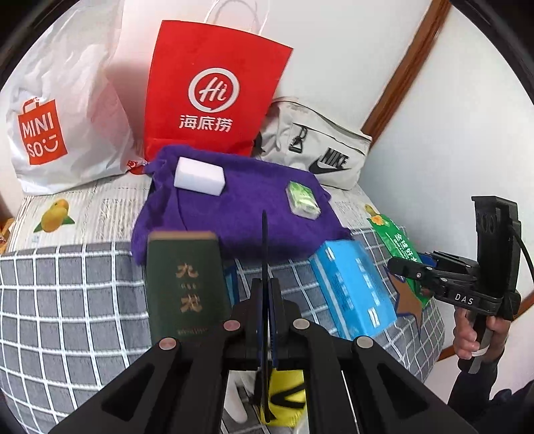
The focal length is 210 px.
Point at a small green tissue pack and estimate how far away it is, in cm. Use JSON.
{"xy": [302, 199], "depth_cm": 37.4}
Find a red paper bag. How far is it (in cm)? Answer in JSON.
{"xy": [210, 90], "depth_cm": 27.1}
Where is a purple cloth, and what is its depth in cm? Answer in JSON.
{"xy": [247, 214], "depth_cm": 33.7}
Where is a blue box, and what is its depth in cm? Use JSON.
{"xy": [350, 287], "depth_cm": 25.3}
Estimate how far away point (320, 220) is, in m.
0.395
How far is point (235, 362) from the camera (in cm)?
6.1
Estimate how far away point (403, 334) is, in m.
0.281
